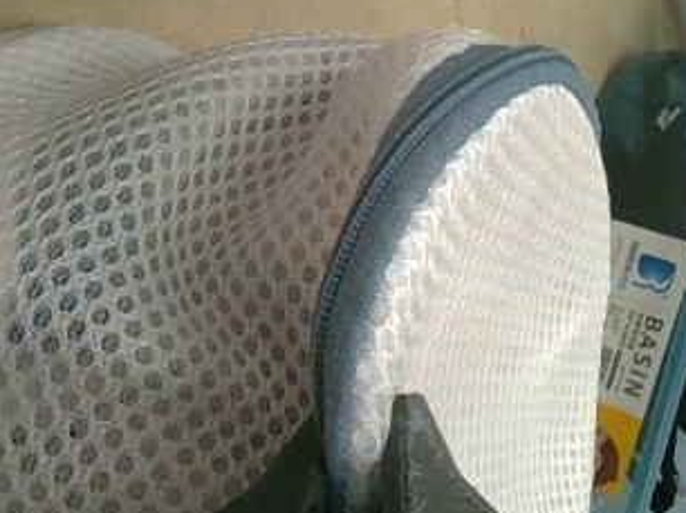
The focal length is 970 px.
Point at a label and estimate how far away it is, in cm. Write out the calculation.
Position in the image: (651, 258)
Endpoints: (634, 453), (654, 230)
Span in pixels = sqrt((654 - 634)^2 + (453 - 230)^2) = 224 px
Physical span: about 10.3 cm
Depth = focal length * physical span / span in pixels = 970 * 10.3 / 224 = 44.6 cm
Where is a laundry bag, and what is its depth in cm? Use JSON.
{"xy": [128, 254], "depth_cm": 14.0}
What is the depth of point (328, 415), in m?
0.118
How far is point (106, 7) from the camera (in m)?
0.223
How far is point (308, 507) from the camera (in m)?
0.101
